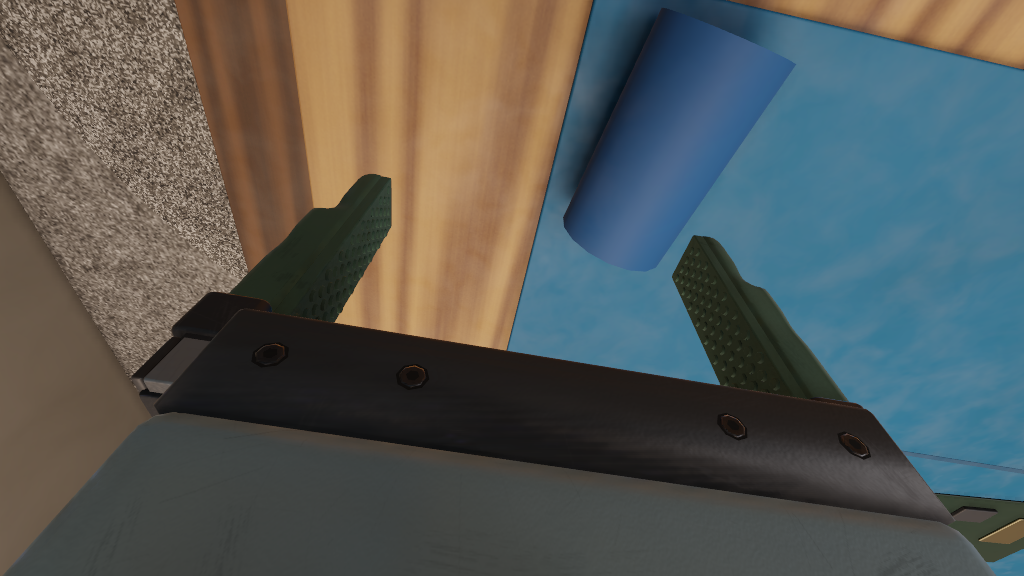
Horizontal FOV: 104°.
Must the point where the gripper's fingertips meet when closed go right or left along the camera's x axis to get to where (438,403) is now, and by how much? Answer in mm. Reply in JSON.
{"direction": "left", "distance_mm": 21}

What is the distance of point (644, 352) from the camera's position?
43.8 centimetres

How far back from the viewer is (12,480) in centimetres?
132.1

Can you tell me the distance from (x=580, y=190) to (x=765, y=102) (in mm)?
115

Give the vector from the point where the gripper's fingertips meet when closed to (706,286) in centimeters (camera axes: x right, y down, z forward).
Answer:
(5.3, 2.1, -1.9)

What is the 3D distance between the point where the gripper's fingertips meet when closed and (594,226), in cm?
13.0

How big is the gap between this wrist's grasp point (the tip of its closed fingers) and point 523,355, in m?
0.090

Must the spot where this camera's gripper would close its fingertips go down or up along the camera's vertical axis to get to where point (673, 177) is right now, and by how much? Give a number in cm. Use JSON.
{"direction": "up", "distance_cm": 4.3}

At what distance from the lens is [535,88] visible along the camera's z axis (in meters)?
0.292

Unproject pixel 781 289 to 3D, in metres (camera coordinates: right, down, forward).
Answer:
(0.253, 0.001, 0.378)

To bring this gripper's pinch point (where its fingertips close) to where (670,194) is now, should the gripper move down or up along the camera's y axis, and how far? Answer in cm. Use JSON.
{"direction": "up", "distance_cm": 3.5}

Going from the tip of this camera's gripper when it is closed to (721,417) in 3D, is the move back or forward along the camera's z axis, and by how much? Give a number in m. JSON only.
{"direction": "back", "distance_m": 0.087}

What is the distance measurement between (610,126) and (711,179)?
0.071 meters

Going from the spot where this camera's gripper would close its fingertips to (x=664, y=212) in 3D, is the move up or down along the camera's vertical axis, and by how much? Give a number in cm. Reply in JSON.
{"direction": "up", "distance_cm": 2.5}

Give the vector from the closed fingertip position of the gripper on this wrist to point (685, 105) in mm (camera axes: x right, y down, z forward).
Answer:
(83, -76, 66)

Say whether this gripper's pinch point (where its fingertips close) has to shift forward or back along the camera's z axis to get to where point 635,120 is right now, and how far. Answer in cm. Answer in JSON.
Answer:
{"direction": "forward", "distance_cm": 8.4}

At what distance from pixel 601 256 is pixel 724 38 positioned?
135 millimetres

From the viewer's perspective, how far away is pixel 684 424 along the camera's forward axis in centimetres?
6.2

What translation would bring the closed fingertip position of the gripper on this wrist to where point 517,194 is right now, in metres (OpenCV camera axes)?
(-0.006, -0.058, 0.192)

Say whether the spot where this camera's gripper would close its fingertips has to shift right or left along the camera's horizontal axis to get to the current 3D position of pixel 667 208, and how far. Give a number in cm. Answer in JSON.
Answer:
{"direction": "right", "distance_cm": 8.6}
